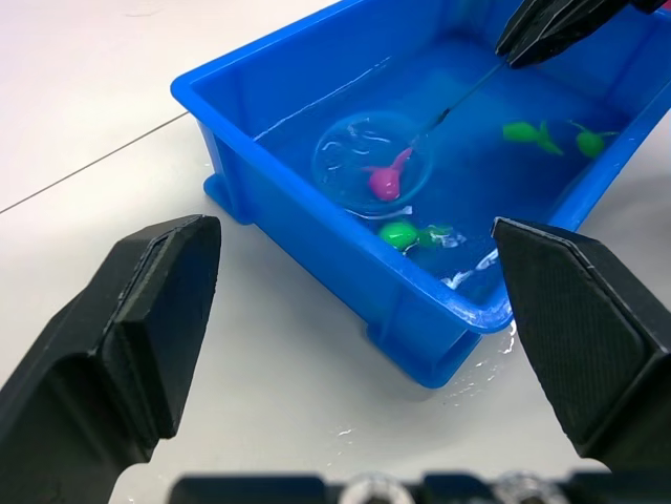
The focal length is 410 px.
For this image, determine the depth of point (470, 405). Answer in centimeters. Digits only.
20.5

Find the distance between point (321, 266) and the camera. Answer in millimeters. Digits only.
223

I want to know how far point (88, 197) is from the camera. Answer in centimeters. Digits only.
28.1

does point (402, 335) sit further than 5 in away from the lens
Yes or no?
yes

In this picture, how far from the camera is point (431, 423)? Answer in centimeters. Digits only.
20.0

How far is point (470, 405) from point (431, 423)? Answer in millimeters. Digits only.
22

